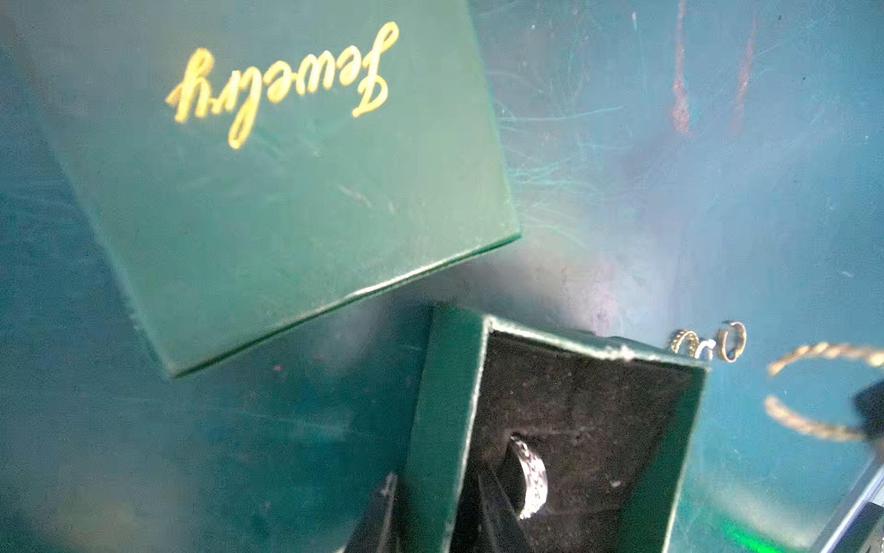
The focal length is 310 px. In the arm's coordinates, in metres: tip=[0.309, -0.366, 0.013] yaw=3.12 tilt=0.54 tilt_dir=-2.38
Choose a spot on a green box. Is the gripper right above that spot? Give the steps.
Green box: at (462, 329)
Going straight down, the gripper lands at: (437, 468)
Error right in the picture ~ 0.000 m
Error up in the picture ~ 0.044 m
Picture right, in the arm's axes = (cos(yaw), sin(yaw)) = (cos(3.12), sin(3.12)) = (-1.000, 0.022)
Picture up, in the arm's axes = (-sin(yaw), cos(yaw)) = (-0.022, -1.000)
Move = error right * picture right + error up * picture up = 0.000 * (-1.000, 0.022) + 0.044 * (-0.022, -1.000) = (-0.001, -0.044) m
Target = tip + move = (0.309, -0.366) + (-0.001, -0.044) = (0.308, -0.410) m
Distance to move = sqrt((-0.001)**2 + (-0.044)**2) = 0.044 m
Lined up (within 0.02 m)? 0.044 >= 0.02, so no
